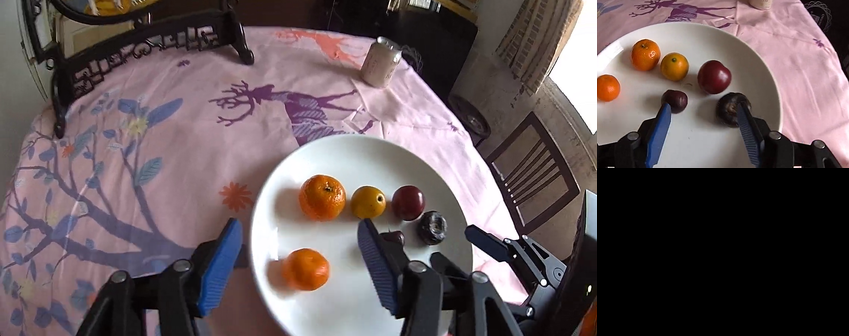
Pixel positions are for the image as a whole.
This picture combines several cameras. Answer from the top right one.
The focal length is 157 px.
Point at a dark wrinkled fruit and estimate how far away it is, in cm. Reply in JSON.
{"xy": [730, 108], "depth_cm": 16.2}
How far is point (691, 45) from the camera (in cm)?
24.1
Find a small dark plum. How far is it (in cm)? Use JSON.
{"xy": [675, 101], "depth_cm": 16.5}
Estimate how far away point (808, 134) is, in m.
0.158
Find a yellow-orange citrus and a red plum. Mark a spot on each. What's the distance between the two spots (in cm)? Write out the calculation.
Yellow-orange citrus: pixel (674, 66), depth ≈ 18.4 cm
Red plum: pixel (714, 76), depth ≈ 17.2 cm
Difference in the image plane ≈ 4.8 cm
Depth difference = 18.4 − 17.2 = 1.2 cm
Distance = √(difference in the image plane² + depth difference²) = √(4.8² + 1.2²) = 4.9 cm
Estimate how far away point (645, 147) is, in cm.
6.8
